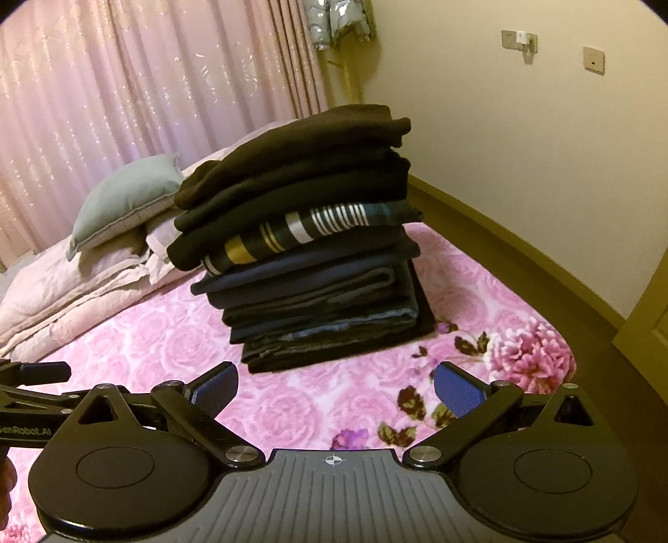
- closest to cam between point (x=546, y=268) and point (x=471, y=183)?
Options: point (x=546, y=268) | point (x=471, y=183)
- point (x=546, y=268)
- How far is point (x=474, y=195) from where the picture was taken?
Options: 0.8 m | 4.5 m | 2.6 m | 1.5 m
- 1.5 m
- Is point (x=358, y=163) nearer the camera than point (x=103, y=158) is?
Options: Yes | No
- Yes
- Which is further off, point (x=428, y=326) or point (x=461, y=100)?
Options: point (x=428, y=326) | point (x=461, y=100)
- point (x=461, y=100)
